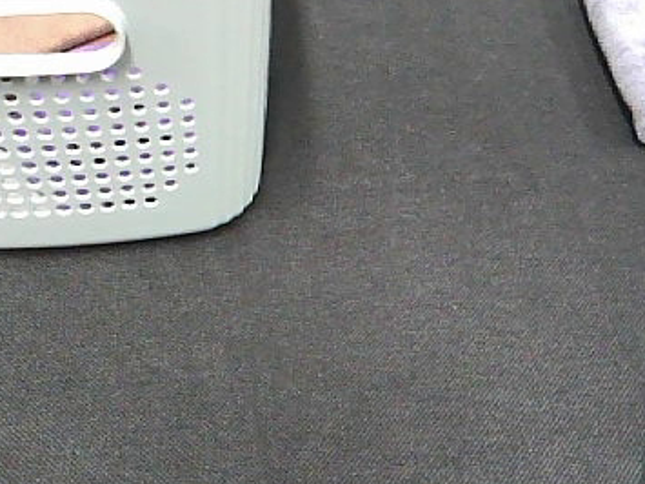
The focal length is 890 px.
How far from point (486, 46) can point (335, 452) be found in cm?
28.6

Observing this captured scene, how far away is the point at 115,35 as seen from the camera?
0.35m

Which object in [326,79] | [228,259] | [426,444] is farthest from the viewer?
[326,79]

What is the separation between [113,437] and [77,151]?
0.12 meters

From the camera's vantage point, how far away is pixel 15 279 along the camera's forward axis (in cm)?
42.3

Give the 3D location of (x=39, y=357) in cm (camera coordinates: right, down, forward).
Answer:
(-12.6, 5.1, 39.7)

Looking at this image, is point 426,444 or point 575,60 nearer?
point 426,444

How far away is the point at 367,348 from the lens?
0.41m

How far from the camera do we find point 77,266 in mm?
429

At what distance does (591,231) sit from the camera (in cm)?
46.0

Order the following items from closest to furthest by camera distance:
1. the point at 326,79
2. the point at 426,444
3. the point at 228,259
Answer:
the point at 426,444
the point at 228,259
the point at 326,79

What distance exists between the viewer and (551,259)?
0.45 m

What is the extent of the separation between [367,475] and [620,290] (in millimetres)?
159

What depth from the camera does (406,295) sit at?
0.43 m

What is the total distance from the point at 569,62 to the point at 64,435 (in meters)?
0.36

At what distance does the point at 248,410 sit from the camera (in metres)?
0.39

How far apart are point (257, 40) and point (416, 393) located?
0.17 meters

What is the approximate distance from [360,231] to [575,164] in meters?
0.13

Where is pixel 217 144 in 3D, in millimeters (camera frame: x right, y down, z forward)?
(-47, -43, 393)

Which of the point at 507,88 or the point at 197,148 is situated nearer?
the point at 197,148

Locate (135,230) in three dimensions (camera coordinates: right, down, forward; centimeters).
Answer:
(-9.0, -0.6, 42.7)

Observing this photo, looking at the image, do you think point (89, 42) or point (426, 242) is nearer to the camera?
point (89, 42)

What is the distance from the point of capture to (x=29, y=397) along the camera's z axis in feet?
1.26
